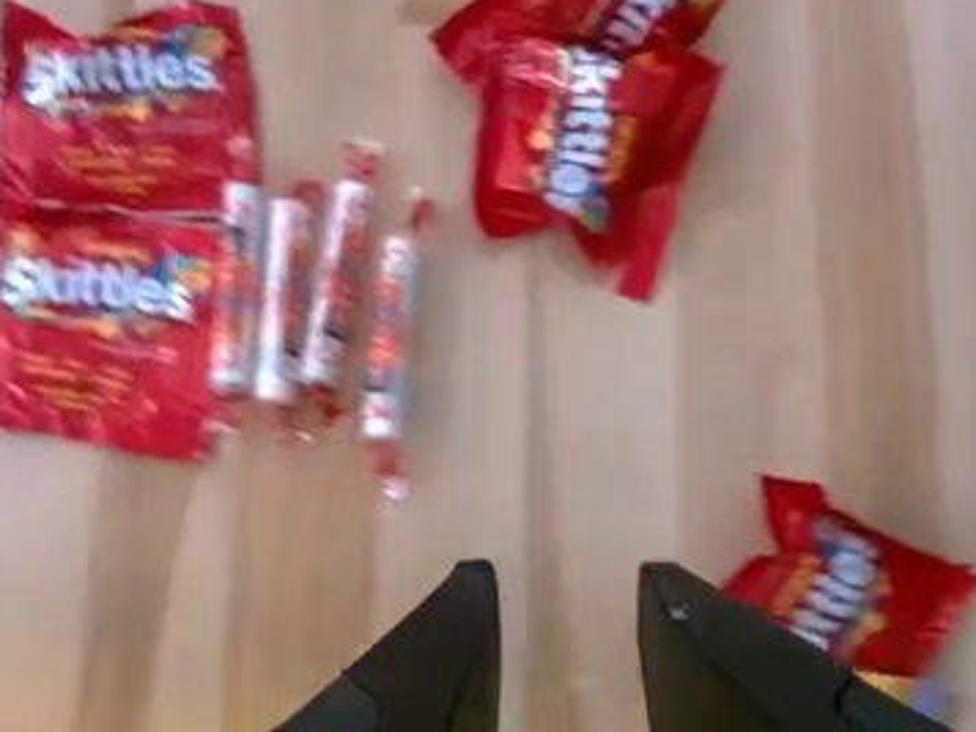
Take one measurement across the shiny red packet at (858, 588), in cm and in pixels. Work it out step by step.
Real size: about 5.6 cm
Edges: (777, 544), (948, 637)
Size in the image = sqrt((948 - 777)^2 + (637 - 544)^2) = 195 px
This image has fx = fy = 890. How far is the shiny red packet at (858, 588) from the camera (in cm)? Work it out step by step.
Distance from the camera = focal length * real size / size in the image = 890 * 5.6 / 195 = 25.6 cm
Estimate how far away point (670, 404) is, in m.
0.27
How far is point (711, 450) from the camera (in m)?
0.27
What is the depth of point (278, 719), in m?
0.26
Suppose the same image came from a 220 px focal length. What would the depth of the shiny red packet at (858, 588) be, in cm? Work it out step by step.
Distance from the camera = focal length * real size / size in the image = 220 * 5.6 / 195 = 6.3 cm
